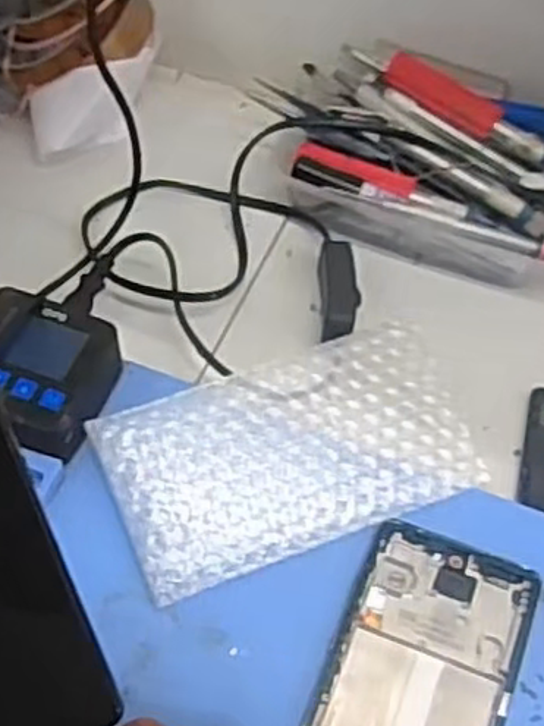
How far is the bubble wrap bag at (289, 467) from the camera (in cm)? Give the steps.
Endpoints: (119, 515), (444, 391)
Real span ≈ 16.4 cm
Span in the image = √((444 - 119)² + (515 - 391)²) = 348 px
Focal length ≈ 930 px
Distance from the camera = focal length × real span / span in the image = 930 × 16.4 / 348 = 43.8 cm
